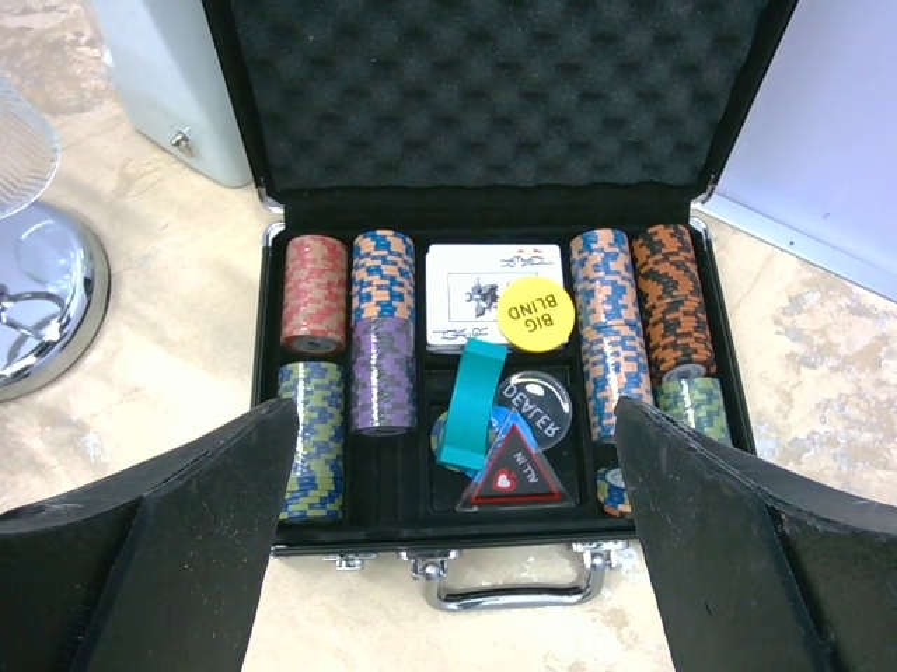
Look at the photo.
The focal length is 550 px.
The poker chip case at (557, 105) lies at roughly 12.9 in from the camera.
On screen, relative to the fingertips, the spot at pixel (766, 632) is lower.
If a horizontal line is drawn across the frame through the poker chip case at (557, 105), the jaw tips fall below it.
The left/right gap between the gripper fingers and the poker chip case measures 2.3 in right.
